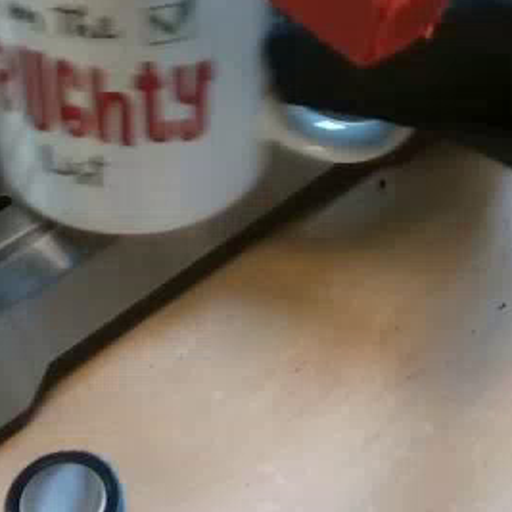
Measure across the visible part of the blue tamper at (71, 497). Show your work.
Actual size ~ 2.4 cm
Edge pixels: (6, 497), (121, 497)
Size in pixels = 121 - 6 = 115 px
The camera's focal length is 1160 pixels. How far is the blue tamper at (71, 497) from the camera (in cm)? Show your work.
Depth = focal length * actual size / size in pixels = 1160 * 2.4 / 115 = 24.2 cm
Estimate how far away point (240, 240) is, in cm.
39.5
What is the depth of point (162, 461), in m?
0.331
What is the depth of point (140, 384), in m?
0.350
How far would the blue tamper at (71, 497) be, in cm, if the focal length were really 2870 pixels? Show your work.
Depth = focal length * actual size / size in pixels = 2870 * 2.4 / 115 = 59.9 cm
